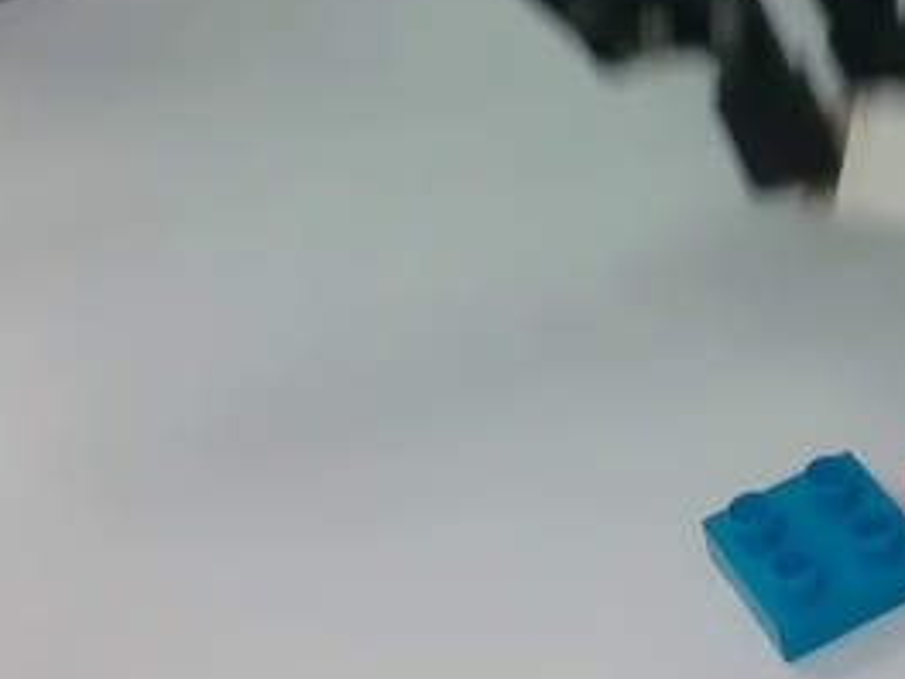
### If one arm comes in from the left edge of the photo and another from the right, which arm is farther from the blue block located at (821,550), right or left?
Left

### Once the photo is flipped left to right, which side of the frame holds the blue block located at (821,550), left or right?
Left

